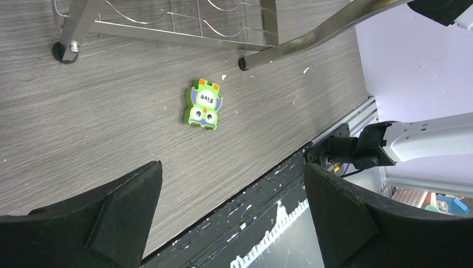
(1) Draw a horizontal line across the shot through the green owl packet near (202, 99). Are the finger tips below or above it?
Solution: below
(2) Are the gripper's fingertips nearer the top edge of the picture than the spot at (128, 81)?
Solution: no
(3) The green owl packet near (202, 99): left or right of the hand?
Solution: left
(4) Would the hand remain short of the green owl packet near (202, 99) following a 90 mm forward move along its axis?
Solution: yes
